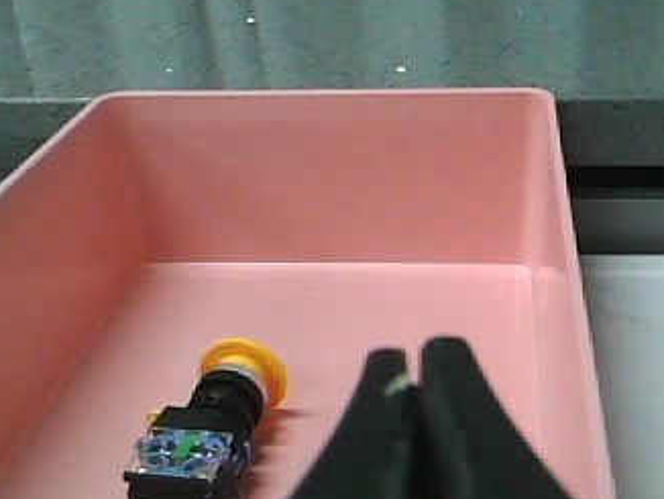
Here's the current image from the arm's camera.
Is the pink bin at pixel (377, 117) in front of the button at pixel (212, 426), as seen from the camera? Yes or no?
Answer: No
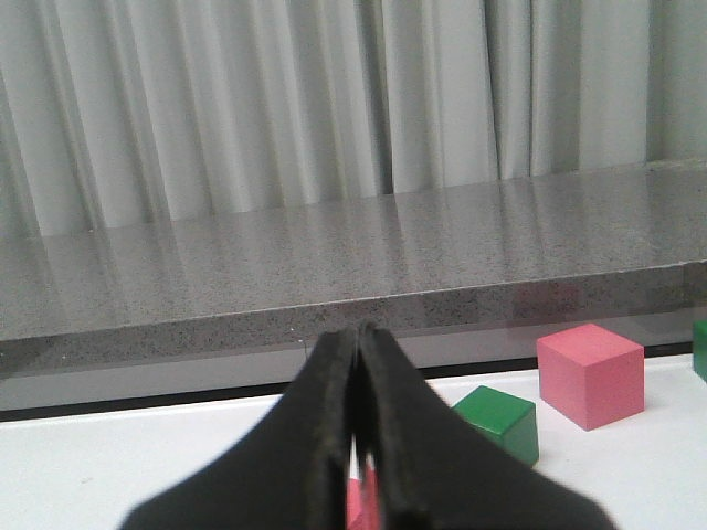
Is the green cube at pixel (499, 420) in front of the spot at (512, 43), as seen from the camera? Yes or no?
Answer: Yes
